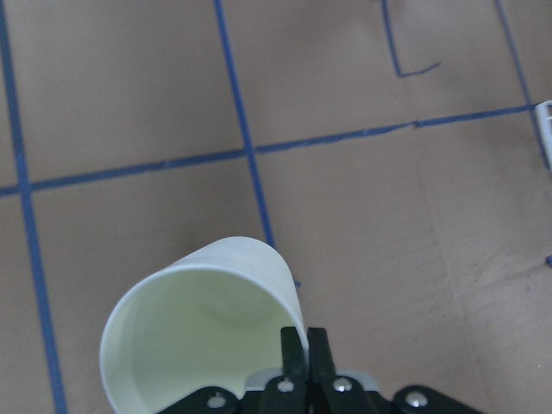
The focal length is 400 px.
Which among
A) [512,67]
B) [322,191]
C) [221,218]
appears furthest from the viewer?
[512,67]

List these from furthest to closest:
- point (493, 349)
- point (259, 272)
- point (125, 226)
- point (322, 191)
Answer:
point (493, 349)
point (322, 191)
point (125, 226)
point (259, 272)

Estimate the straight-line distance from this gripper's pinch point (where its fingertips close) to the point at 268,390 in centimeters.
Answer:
5.1

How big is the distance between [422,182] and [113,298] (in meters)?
0.421

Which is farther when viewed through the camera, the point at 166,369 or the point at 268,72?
the point at 268,72

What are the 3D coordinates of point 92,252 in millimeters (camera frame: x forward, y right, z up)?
(410, -190, -45)

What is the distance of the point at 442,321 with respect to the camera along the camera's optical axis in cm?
52.8

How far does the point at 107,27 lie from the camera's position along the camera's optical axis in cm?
45.9

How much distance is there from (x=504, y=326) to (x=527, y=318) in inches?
1.77

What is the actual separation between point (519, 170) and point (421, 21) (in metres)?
0.279

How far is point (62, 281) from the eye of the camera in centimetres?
39.6

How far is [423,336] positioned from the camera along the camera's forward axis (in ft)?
1.688

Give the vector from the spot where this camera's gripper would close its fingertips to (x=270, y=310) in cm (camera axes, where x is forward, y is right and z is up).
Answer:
(5.4, -1.7, 0.3)

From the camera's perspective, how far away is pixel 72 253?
0.404 metres

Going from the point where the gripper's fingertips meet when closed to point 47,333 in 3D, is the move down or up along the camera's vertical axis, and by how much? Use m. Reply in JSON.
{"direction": "down", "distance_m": 0.062}

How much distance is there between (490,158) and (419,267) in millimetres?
221

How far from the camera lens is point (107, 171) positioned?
16.93 inches

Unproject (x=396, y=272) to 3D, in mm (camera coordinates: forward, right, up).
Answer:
(519, 153, -83)

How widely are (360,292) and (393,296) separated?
0.160 feet

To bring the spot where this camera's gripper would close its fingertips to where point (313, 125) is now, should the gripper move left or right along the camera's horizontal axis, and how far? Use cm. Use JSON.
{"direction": "right", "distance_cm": 3.4}

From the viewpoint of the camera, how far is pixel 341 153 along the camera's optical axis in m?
0.528

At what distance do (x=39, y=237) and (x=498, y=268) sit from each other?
1.925 ft

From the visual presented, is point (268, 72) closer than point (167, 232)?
No

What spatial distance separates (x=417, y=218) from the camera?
1.793ft

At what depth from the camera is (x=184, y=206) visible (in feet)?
1.472

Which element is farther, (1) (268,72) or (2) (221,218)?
(1) (268,72)

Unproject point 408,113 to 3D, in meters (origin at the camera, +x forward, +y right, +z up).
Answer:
(0.577, 0.188, 0.138)
